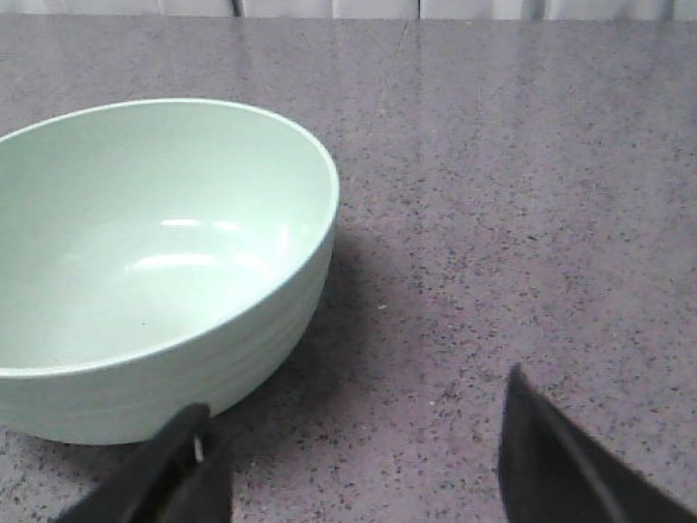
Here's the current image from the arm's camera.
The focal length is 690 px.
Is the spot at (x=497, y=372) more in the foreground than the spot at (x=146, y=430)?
no
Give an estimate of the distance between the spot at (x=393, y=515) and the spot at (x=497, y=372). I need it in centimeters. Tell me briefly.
Estimated: 9.3 cm.
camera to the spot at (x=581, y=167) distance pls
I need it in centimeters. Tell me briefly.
It's 47.9 cm away.
